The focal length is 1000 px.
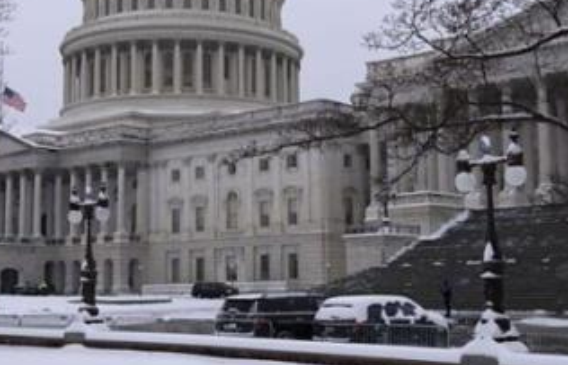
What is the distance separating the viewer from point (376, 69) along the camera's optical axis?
1719cm

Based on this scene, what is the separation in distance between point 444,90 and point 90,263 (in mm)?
22816

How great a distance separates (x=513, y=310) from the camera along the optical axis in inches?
1655

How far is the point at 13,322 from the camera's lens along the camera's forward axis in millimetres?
34688

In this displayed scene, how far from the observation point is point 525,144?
7049cm

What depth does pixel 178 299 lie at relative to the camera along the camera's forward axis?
67.2 m

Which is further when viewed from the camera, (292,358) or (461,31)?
(292,358)

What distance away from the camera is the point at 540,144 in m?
65.1

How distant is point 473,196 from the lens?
2179 cm

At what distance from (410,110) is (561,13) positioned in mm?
2286

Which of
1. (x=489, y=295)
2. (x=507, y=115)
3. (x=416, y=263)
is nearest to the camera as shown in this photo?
(x=507, y=115)

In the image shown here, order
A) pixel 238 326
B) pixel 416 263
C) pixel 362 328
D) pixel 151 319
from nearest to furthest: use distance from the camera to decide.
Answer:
1. pixel 362 328
2. pixel 238 326
3. pixel 151 319
4. pixel 416 263

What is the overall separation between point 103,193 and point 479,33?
83.0 feet

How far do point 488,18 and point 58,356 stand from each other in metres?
16.4

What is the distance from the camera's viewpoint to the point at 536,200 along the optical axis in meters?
61.0

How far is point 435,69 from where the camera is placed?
1148 centimetres

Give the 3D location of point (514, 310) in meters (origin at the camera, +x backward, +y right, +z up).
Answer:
(-41.91, 9.80, -5.42)

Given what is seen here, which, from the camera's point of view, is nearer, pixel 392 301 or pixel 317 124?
pixel 317 124

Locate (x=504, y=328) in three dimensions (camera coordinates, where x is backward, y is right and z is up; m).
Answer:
(-19.24, 4.29, -2.83)

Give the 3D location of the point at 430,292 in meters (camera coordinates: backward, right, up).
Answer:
(-47.89, 7.07, -5.29)

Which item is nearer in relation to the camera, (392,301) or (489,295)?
(489,295)

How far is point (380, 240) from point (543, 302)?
60.0 ft

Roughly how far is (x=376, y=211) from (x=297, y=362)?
1781 inches
